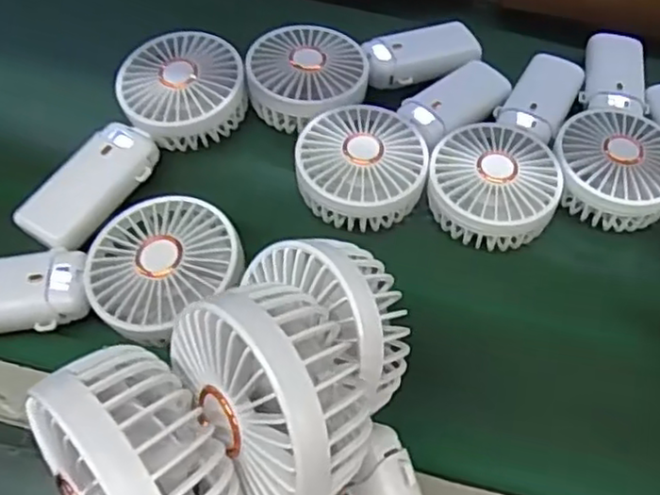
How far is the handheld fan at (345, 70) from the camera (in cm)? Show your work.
Edge pixels: (252, 107), (464, 26)
True size ≈ 17.5 cm
Apparent size = √((464 − 252)² + (107 − 26)²) = 227 px
Focal length ≈ 660 px
Distance from the camera = focal length × true size ÷ apparent size = 660 × 17.5 ÷ 227 = 50.9 cm
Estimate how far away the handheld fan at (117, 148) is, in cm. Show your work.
Edge pixels: (13, 221), (238, 53)
True size ≈ 19.7 cm
Apparent size = √((238 − 13)² + (221 − 53)²) = 281 px
Distance from the camera = focal length × true size ÷ apparent size = 660 × 19.7 ÷ 281 = 46.3 cm
